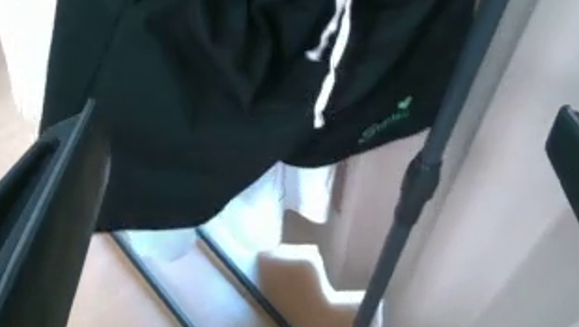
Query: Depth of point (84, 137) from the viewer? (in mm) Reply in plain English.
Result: The distance between the lens and point (84, 137) is 138 mm.
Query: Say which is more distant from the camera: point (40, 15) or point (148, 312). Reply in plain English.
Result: Checking point (40, 15) against point (148, 312), the farther from the camera turns out to be point (148, 312).
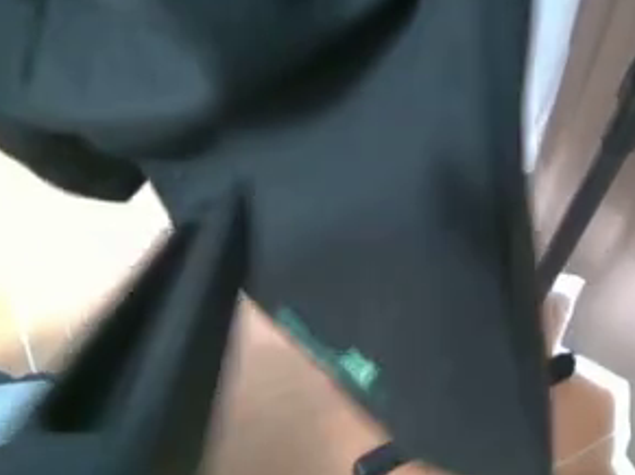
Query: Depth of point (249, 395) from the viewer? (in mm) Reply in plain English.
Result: The distance between the lens and point (249, 395) is 1151 mm.
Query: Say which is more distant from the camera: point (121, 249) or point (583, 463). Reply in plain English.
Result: Checking point (121, 249) against point (583, 463), the farther from the camera turns out to be point (121, 249).
